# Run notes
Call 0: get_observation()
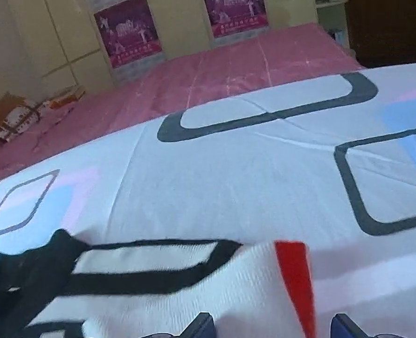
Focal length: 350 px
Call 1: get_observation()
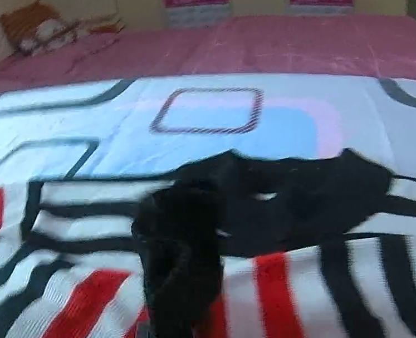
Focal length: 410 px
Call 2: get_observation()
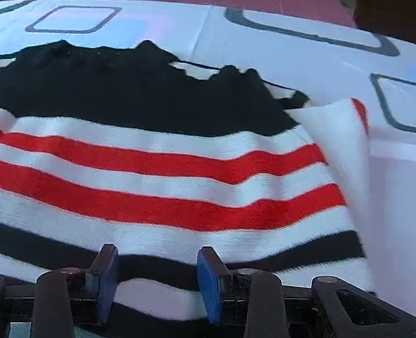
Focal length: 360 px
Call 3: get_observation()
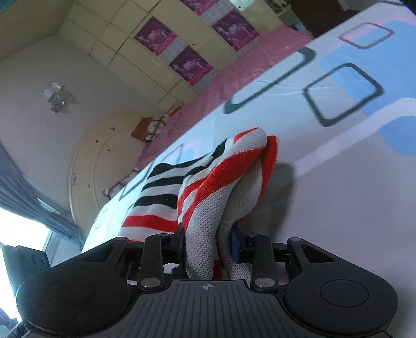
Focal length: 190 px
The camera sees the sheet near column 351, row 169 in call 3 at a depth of 0.5 feet.
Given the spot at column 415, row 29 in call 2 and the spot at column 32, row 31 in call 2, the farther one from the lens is the spot at column 415, row 29 in call 2.
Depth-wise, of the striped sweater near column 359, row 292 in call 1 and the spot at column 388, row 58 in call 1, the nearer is the striped sweater near column 359, row 292 in call 1.
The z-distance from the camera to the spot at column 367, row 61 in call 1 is 4.1 feet.
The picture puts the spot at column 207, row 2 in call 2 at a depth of 4.4 feet.
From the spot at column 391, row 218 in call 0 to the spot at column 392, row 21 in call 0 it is 10.4 feet.
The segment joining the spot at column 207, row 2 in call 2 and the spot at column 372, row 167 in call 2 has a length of 4.1 feet.
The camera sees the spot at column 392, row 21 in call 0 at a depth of 8.6 feet.
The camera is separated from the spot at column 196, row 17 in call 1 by 8.2 feet.
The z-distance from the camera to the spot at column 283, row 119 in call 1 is 1.3 feet.
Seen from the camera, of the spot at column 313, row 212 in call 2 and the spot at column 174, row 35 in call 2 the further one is the spot at column 174, row 35 in call 2.
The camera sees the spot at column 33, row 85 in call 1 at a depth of 4.9 feet.
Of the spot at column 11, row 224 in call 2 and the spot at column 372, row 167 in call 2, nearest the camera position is the spot at column 11, row 224 in call 2.
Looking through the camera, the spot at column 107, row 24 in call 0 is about 7.6 feet away.
